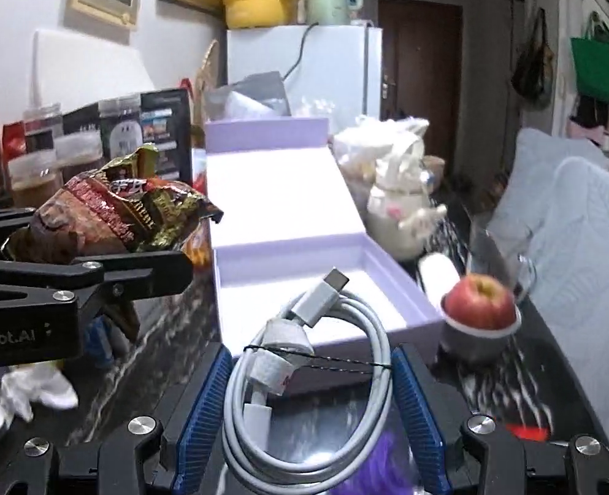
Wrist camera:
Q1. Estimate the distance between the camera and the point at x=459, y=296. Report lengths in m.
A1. 0.368

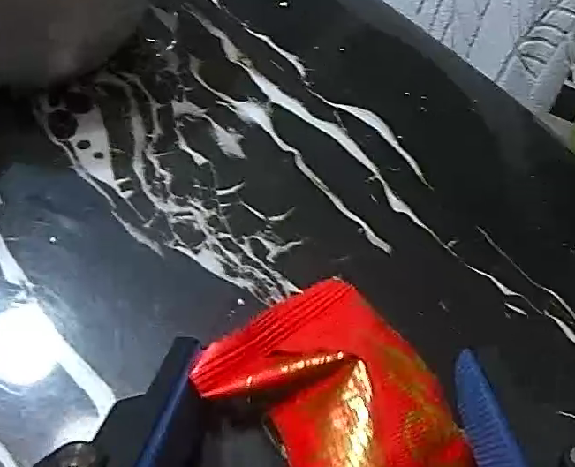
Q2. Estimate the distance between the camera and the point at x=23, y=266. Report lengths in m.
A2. 0.138

